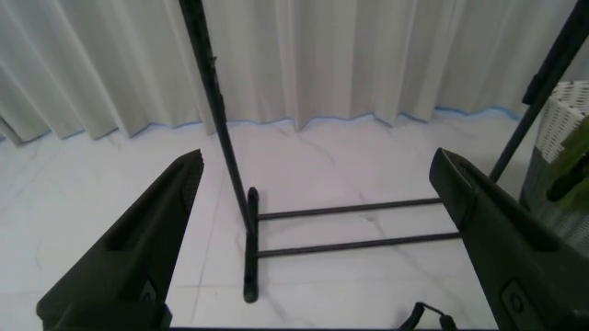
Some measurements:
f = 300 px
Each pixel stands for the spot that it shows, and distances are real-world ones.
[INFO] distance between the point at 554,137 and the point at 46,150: 191cm
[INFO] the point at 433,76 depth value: 125cm
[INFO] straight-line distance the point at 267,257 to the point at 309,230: 17cm
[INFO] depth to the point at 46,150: 139cm
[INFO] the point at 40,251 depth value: 99cm
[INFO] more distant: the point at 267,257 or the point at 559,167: The point at 267,257
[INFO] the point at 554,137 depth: 70cm
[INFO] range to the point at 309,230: 100cm
